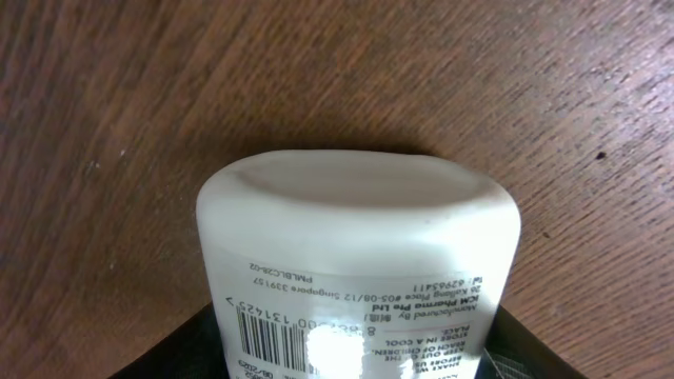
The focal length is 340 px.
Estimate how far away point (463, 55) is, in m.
0.070
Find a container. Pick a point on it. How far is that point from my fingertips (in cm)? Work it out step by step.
Where the fingertips would meet: at (333, 313), depth ≈ 9.5 cm
Container: at (359, 240), depth ≈ 5.4 cm
Ahead = object depth - fingertip depth = 5.4 - 9.5 = -4.1 cm
Right of the fingertips ≈ 0.4 cm
Down from the fingertips ≈ -2.7 cm
Straight-line distance = √(ahead² + right² + down²) = √((-4.1)² + 0.4² + (-2.7)²) = 4.9 cm
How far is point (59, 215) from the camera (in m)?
0.099
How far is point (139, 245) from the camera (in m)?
0.101
